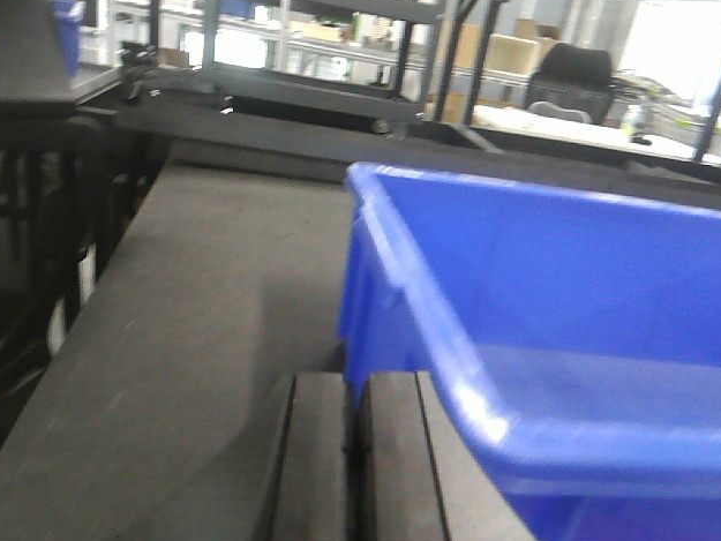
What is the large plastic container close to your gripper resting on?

It is resting on a dark, flat surface.

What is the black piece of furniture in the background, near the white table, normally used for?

Sitting on.

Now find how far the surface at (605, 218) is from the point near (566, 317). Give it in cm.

10.7

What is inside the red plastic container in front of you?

The container is blue, not red, and looks empty.

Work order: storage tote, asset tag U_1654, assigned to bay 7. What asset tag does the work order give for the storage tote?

U_1654

